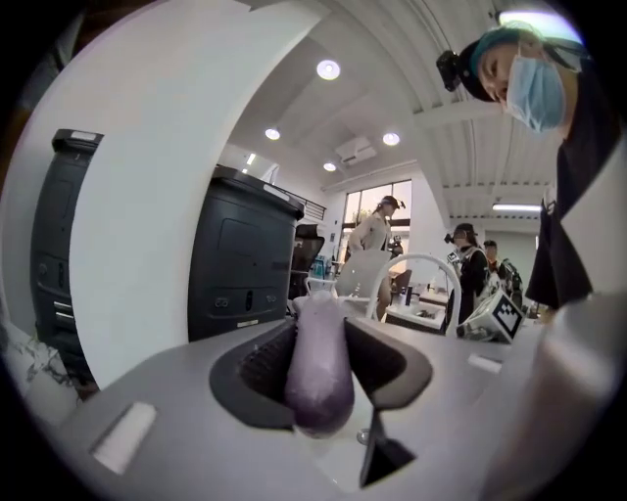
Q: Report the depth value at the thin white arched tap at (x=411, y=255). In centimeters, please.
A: 30.7 cm
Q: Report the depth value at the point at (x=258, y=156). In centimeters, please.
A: 475.7 cm
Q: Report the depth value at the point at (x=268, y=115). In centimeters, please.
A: 359.6 cm
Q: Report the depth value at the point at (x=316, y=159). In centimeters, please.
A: 566.9 cm
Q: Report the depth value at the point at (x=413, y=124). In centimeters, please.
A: 124.4 cm
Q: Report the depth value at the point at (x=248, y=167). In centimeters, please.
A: 481.0 cm
